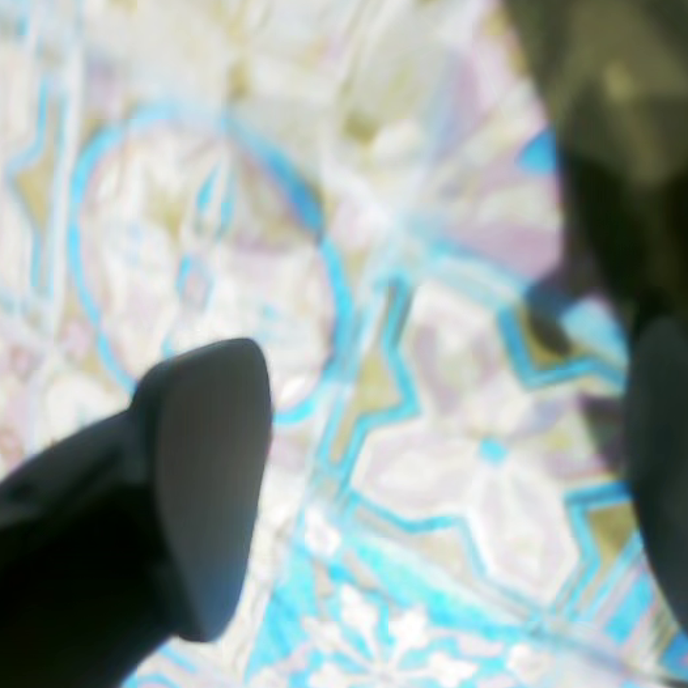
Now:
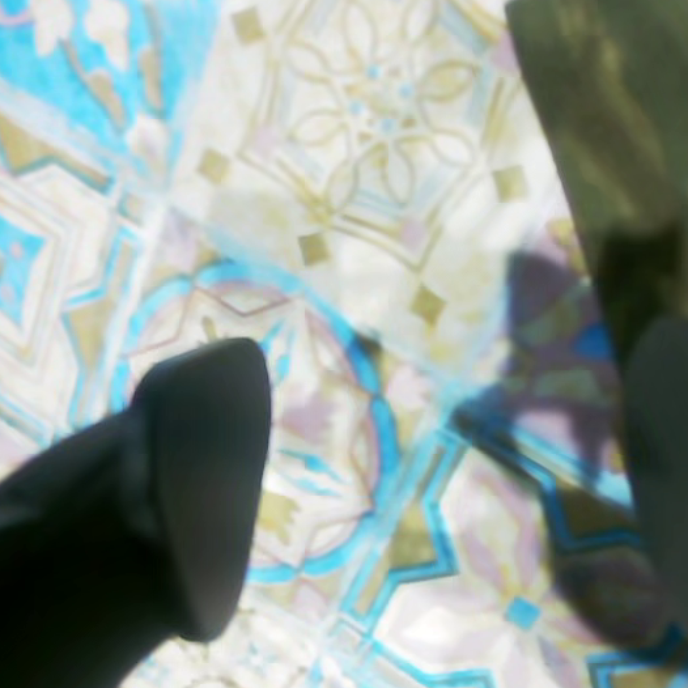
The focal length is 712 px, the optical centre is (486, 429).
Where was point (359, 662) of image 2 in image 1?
[339, 511]
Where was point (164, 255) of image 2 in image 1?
[91, 103]
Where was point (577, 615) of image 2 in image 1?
[547, 451]
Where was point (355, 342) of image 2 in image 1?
[295, 185]
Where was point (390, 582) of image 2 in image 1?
[360, 429]
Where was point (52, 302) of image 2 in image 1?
out of view
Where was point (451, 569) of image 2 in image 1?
[418, 412]
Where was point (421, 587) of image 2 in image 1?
[391, 433]
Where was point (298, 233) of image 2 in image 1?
[221, 63]
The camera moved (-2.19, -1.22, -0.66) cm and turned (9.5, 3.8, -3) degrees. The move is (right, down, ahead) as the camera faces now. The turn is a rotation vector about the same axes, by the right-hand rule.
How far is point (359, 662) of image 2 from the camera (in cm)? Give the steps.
Same point in image 1: (339, 511)
Lens distortion: small
Without the rotation = (339, 511) rotated by (-9.5, -3.8, 3) degrees = (276, 627)
Parallax in x = 276 − 359 = -83 px
Pixels from centre = 276 − 486 = -210 px
Depth = (focal length × move right − pixels from centre × move ahead) ÷ parallax = (712 × (-2.19) − (-210) × (-0.66)) ÷ (-83) = (-1559.28 − 138.6) ÷ (-83) = -1697.88 ÷ (-83) = 20.5 cm
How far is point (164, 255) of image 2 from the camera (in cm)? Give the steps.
Same point in image 1: (91, 103)
Lens distortion: small
Without the rotation = (91, 103) rotated by (-9.5, -3.8, 3) degrees = (68, 207)
Parallax in x = 68 − 164 = -96 px
Pixels from centre = 68 − 486 = -418 px
Depth = (focal length × move right − pixels from centre × move ahead) ÷ parallax = (712 × (-2.19) − (-418) × (-0.66)) ÷ (-96) = (-1559.28 − 275.88) ÷ (-96) = -1835.16 ÷ (-96) = 19.1 cm
